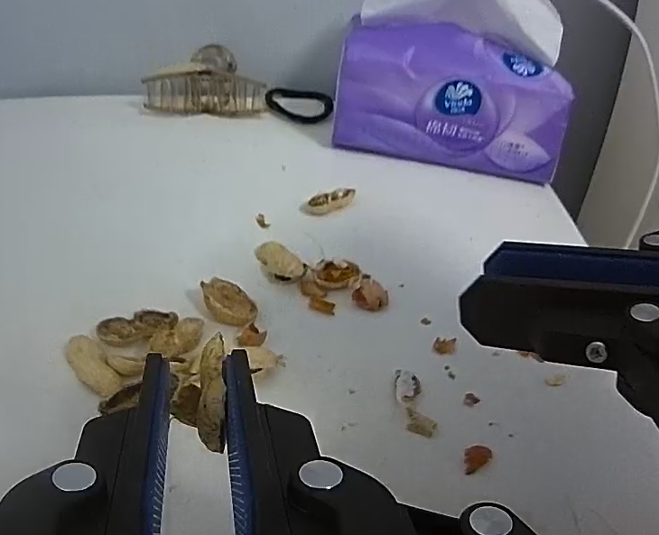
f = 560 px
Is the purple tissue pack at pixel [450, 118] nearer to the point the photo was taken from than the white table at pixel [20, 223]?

nope

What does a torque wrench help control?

It helps control how tightly a bolt or nut is fastened.

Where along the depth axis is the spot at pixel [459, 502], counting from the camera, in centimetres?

approx. 15.8 centimetres

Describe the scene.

Peanut shells and broken bits are scattered over a white tabletop, with black gripper jaws reaching in from the bottom and another gripper part at the right. At the back are a purple tissue pack, a black loop and a translucent claw-like hair clip. A plain grey wall stands behind them.

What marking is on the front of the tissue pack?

A blue oval logo with white lettering

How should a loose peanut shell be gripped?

Gently, so it doesn't crack

